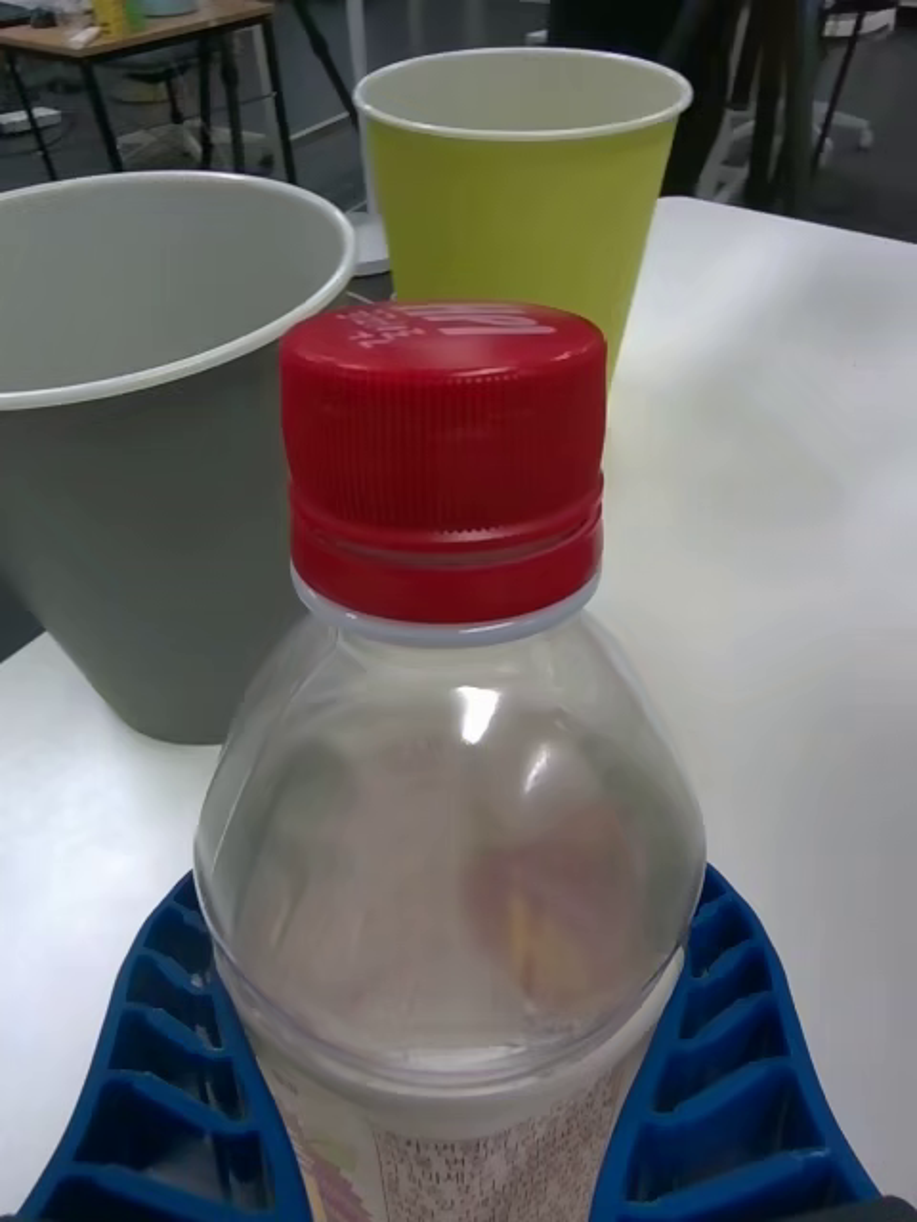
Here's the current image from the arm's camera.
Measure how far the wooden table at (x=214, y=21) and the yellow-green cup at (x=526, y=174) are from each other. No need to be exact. Around 98 inches
